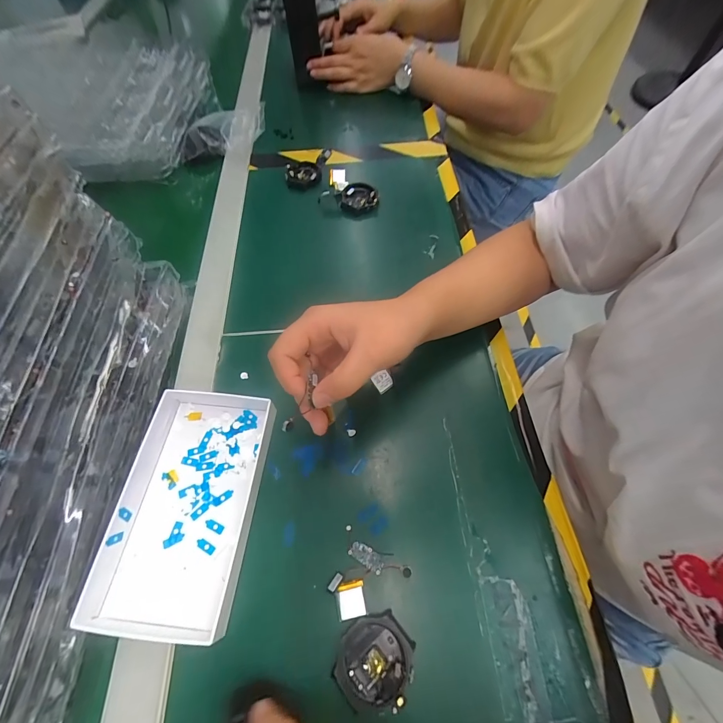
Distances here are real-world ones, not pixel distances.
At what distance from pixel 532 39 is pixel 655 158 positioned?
15.15 inches

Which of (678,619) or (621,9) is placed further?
(621,9)

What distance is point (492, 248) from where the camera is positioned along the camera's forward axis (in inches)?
13.39

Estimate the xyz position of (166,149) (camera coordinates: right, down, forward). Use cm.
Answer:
(-28.0, -30.4, 48.9)

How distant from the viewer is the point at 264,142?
0.52m

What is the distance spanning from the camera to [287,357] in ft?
0.75

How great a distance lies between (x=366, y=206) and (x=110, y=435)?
1.259 ft

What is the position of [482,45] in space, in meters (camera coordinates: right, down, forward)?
(0.209, -0.546, 0.588)

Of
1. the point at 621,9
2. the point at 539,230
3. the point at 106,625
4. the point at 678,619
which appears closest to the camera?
the point at 678,619

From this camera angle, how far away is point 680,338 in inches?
8.17

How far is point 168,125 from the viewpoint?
1.610 feet

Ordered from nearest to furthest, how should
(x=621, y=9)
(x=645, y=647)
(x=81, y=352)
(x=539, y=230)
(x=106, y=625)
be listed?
(x=106, y=625)
(x=81, y=352)
(x=539, y=230)
(x=645, y=647)
(x=621, y=9)

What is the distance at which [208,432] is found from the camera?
1.029ft

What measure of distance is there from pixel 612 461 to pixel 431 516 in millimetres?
166

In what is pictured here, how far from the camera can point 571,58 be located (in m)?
0.47

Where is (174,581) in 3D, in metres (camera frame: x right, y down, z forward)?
(-0.141, 0.166, 0.257)

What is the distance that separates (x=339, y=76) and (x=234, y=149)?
0.784ft

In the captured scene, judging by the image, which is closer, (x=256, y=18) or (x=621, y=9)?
(x=621, y=9)

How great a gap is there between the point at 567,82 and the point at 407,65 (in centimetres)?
24.4

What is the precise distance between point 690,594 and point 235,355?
38.1 centimetres

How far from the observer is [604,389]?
0.844 ft

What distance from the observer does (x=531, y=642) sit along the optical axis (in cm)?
23.9

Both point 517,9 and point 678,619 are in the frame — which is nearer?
point 678,619
